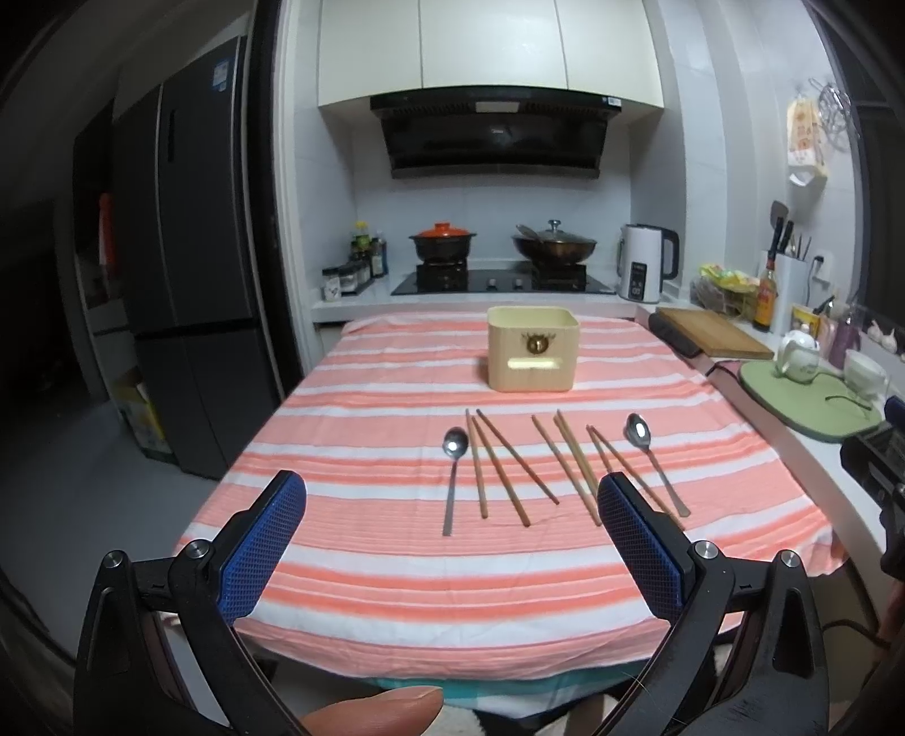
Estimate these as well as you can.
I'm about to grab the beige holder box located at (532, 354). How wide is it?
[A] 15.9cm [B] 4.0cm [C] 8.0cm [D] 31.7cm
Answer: A
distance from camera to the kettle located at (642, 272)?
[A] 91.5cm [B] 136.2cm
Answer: A
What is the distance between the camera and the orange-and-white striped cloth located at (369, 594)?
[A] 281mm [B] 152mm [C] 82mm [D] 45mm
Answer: A
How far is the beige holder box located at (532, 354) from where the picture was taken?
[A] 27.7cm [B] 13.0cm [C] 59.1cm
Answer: C
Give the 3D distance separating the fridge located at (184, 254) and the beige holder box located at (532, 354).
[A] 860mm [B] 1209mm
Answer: B
